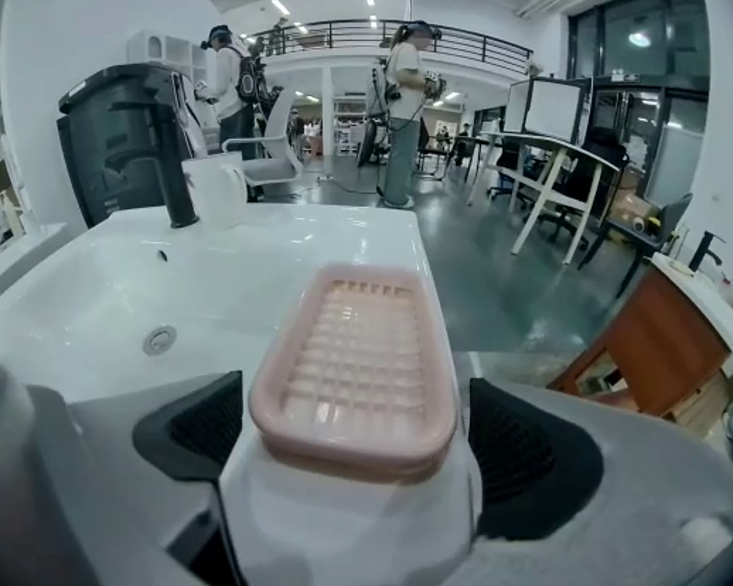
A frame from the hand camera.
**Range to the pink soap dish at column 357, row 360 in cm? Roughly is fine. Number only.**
11

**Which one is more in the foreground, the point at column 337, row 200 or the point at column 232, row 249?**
point at column 232, row 249

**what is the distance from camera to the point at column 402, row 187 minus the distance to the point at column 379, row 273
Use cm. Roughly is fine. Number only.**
151

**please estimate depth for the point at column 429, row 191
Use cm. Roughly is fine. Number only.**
231

